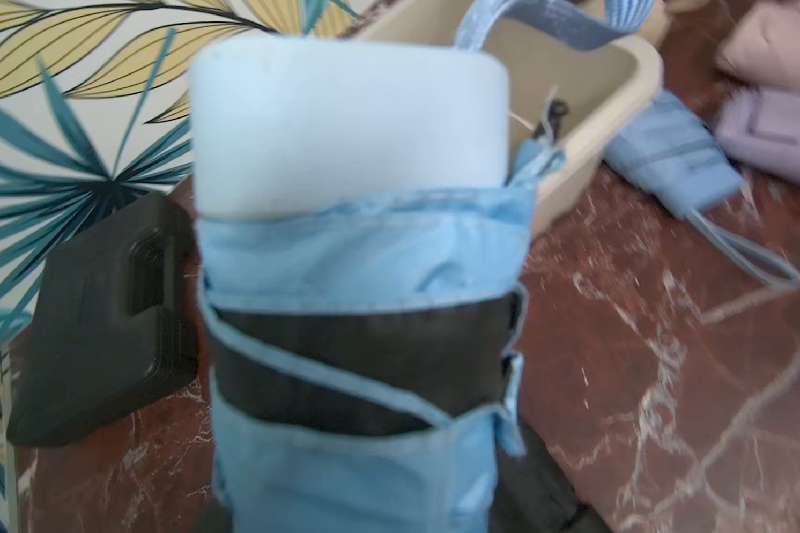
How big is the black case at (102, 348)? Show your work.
Actual size ≈ 22.8 cm
Edges: (102, 221), (102, 426)
Apparent size = 426 − 221 = 205 px
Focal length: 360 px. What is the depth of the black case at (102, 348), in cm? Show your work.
Distance = focal length × actual size / apparent size = 360 × 22.8 / 205 = 40.0 cm
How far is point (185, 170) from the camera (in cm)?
59.5
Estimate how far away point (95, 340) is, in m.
0.379
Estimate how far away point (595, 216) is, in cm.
33.1
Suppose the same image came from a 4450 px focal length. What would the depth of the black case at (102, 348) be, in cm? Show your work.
Distance = focal length × actual size / apparent size = 4450 × 22.8 / 205 = 494.9 cm
